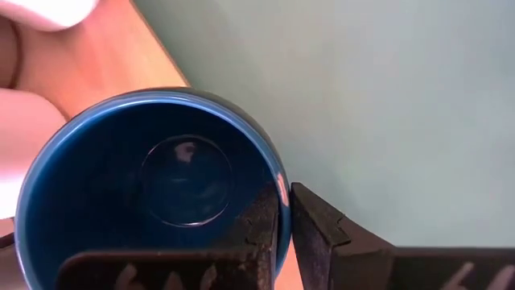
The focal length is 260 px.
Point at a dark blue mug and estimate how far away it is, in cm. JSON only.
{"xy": [147, 174], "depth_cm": 14.3}
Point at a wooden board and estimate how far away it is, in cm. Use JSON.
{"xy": [100, 60], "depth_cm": 22.2}
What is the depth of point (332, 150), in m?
0.23
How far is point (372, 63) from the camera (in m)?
0.22
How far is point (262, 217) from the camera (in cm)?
7.2
